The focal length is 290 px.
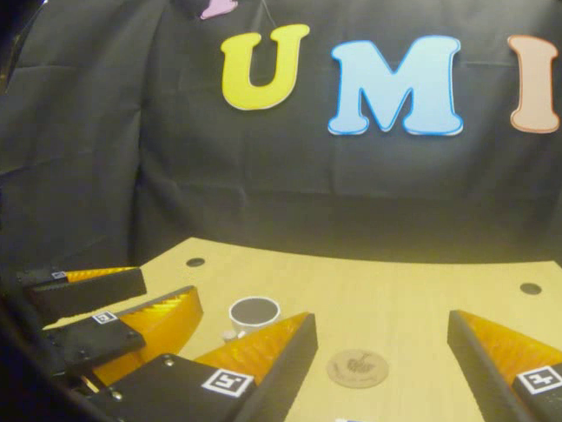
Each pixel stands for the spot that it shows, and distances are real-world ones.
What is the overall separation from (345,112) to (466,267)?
22.81 inches

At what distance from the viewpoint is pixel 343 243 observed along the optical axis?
82.5cm

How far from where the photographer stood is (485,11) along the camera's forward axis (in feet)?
1.424

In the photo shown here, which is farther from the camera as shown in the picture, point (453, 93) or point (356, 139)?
point (356, 139)

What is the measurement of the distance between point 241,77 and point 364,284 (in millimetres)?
805

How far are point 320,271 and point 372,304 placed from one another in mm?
187

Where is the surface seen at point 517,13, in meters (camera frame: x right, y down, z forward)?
(0.596, -0.667, 0.381)

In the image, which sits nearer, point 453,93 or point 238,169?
point 453,93

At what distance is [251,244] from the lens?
988 mm

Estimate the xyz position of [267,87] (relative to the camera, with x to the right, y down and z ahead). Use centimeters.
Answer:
(-7.2, -43.5, 81.9)

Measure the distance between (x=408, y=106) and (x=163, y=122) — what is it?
0.918m

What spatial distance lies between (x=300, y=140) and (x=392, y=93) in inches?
12.13

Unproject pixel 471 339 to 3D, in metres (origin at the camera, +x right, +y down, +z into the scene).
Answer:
(0.079, 0.071, 0.093)

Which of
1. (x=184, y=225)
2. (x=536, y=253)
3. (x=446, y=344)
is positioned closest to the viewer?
(x=446, y=344)

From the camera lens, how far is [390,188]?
0.710 meters

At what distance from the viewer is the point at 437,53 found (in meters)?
0.546

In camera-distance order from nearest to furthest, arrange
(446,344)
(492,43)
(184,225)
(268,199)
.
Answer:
1. (446,344)
2. (492,43)
3. (268,199)
4. (184,225)

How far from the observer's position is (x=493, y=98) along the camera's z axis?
1.639 feet

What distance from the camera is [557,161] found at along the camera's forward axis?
0.446m

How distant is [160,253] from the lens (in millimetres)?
1221

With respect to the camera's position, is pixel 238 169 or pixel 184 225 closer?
pixel 238 169

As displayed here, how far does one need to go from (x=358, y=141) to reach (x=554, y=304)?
0.680 meters

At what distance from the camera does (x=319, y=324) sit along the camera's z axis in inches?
18.40
